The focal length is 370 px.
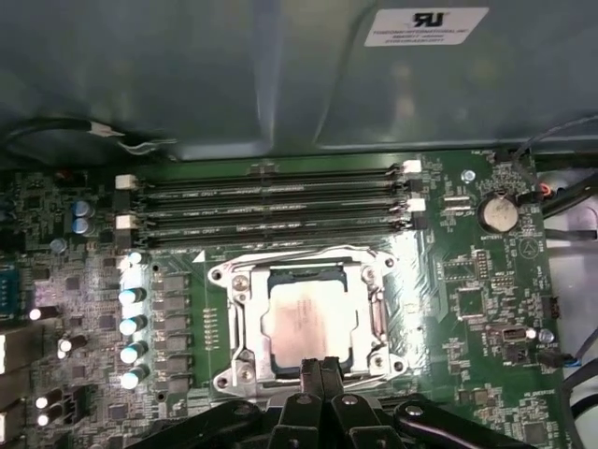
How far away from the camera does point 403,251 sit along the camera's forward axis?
0.681ft

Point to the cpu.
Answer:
(307, 319)

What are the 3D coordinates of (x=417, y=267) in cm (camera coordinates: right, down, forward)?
(6.7, 2.2, 20.7)

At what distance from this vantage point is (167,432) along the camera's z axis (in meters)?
0.093

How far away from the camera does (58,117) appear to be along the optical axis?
0.144 meters

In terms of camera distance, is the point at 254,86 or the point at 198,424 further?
the point at 254,86

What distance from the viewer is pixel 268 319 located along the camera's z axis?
0.629ft

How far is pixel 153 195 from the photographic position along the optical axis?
197mm

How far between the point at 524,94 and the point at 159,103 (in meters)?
0.148

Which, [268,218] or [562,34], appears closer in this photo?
[562,34]

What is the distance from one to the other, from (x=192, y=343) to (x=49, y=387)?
0.243 feet

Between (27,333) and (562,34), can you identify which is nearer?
(562,34)

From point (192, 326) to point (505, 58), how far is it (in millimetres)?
181

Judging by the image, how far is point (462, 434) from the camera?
0.096 m

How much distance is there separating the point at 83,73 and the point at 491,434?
158 mm

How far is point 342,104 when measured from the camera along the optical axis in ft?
0.494

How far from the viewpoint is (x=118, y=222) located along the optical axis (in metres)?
0.180

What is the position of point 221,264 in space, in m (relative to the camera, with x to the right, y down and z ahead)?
(-0.040, 0.019, 0.199)

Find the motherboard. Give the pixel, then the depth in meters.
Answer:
(448, 310), 0.206 meters
